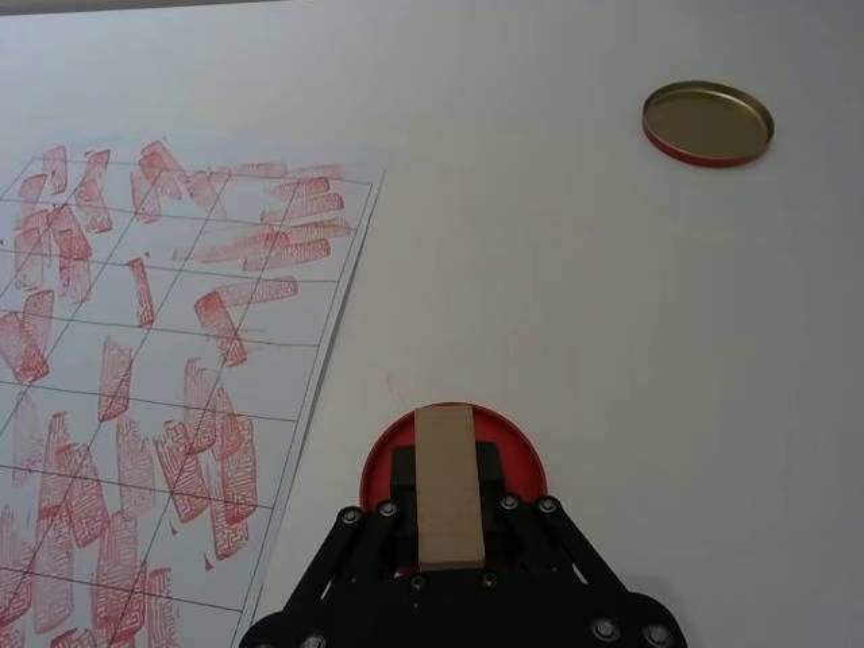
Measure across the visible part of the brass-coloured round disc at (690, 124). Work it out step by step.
Real size: about 6.9 cm
Edge pixels: (643, 124), (774, 124)
Size in the image = 774 - 643 = 131 px
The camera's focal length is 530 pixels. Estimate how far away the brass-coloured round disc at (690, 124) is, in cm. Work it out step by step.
Distance = focal length * real size / size in the image = 530 * 6.9 / 131 = 27.9 cm
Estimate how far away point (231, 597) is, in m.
0.175
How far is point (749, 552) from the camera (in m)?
0.177
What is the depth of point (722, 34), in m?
0.325
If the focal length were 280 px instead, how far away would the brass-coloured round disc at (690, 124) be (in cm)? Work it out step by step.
Distance = focal length * real size / size in the image = 280 * 6.9 / 131 = 14.7 cm
